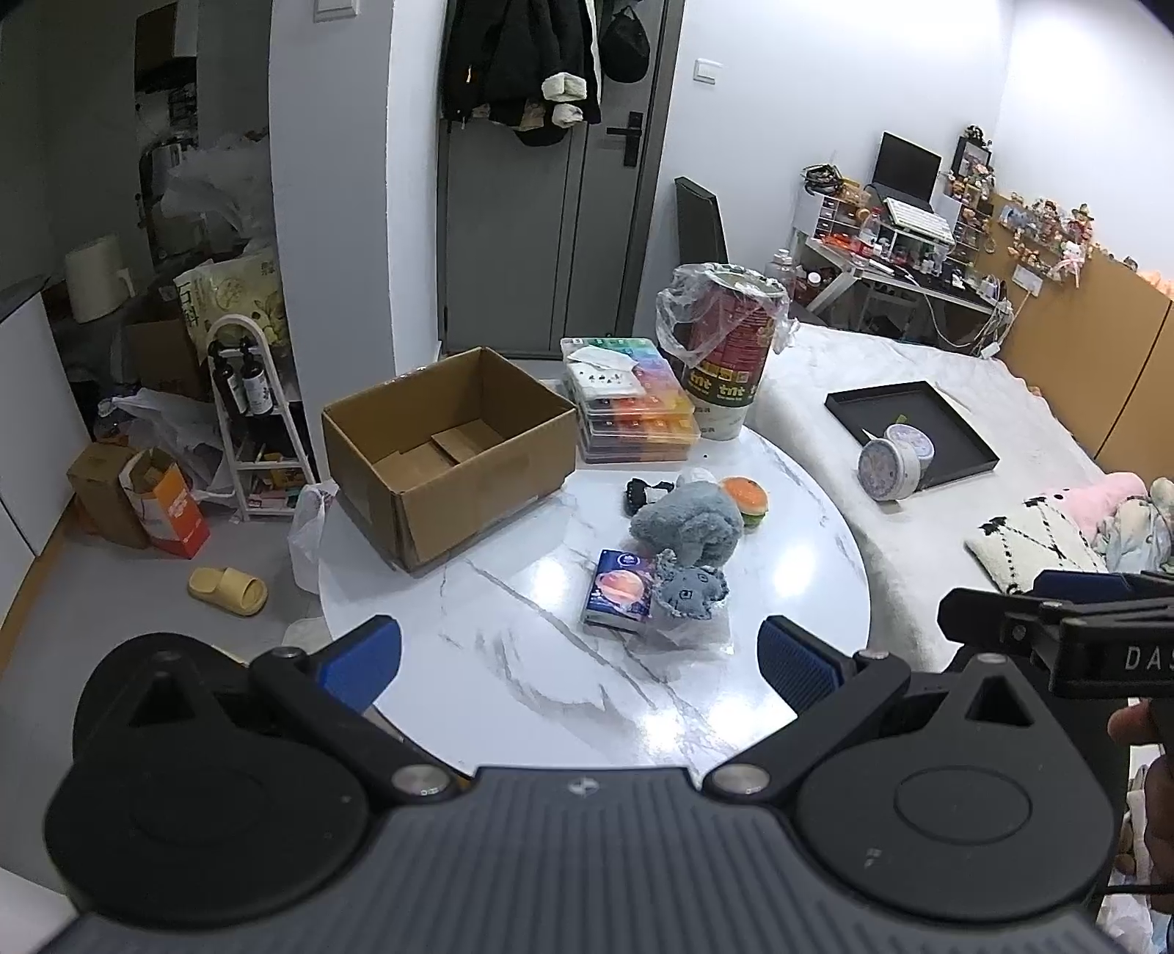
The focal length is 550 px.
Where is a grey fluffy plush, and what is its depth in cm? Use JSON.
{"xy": [695, 521], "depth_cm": 45.9}
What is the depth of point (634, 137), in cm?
165.2
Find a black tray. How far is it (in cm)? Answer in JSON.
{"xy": [866, 409], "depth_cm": 128.8}
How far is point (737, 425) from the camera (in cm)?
67.9
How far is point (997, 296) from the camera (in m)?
1.713
